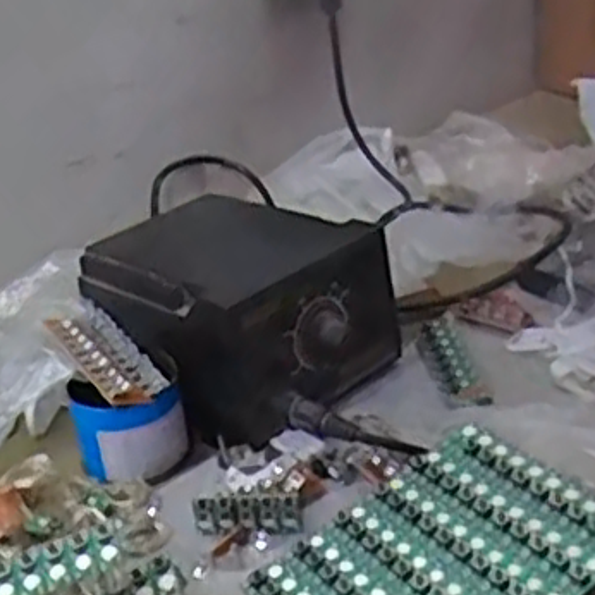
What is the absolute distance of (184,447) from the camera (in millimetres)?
499

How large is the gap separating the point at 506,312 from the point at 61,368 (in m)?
0.254

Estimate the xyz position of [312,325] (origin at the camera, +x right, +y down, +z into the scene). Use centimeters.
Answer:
(0.7, 1.4, 49.9)

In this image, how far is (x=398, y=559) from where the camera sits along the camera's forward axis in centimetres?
40.4

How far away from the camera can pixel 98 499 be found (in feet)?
1.529

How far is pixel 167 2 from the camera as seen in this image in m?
0.659

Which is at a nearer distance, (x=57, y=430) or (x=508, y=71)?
(x=57, y=430)

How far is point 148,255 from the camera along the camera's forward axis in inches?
20.36

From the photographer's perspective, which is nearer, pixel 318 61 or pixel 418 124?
pixel 318 61

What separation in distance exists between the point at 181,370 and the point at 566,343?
0.205 m

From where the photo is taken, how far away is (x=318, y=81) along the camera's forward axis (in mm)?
723

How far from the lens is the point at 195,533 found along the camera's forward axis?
447mm

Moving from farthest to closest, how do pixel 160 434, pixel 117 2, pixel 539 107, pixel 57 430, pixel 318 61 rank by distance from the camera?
pixel 539 107 → pixel 318 61 → pixel 117 2 → pixel 57 430 → pixel 160 434

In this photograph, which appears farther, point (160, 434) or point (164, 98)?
point (164, 98)

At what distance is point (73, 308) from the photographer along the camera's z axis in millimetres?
539

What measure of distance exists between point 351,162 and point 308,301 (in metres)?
0.289

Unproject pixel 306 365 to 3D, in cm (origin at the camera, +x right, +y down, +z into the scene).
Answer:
(0.5, 3.4, 50.2)

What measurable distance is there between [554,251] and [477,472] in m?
0.219

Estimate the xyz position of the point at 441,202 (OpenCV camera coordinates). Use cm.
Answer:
(10.6, -7.0, 73.4)

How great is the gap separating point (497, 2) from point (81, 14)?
15.73 inches

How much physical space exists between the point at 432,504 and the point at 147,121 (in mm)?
371

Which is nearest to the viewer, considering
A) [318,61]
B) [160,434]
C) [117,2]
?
[160,434]

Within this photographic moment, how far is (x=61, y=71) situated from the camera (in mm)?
632
